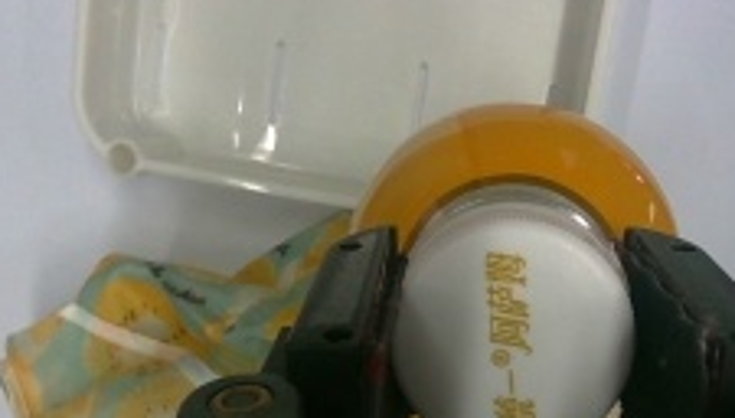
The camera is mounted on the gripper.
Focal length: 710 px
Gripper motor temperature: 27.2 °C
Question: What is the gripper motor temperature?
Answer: 27.2 °C

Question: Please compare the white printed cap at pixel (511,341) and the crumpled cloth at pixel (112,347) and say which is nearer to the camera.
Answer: white printed cap

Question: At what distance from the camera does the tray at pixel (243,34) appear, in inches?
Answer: 12.6

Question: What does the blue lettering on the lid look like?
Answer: The lettering on the lid is gold, not blue.

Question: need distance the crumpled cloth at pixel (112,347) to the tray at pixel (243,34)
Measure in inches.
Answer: 5.6

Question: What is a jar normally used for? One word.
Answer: Storage

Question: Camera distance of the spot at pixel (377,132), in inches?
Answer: 12.3

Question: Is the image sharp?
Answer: No, the image is somewhat blurry and lacks fine detail.

